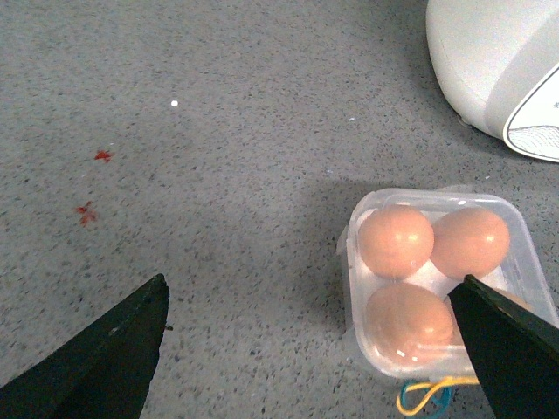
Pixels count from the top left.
Comparing pixel (258, 289) and pixel (111, 95), the smaller distance from the camera belongs to pixel (258, 289).
Measured in 3D, the distance from pixel (258, 289) to pixel (224, 46) is 23 cm.
Depth-wise, of pixel (210, 175) and pixel (75, 233), the nearer is pixel (75, 233).
The nearer to the camera, of pixel (224, 46) and pixel (501, 107), is pixel (501, 107).
Along the camera's viewing axis, pixel (545, 149) is 27 cm out.
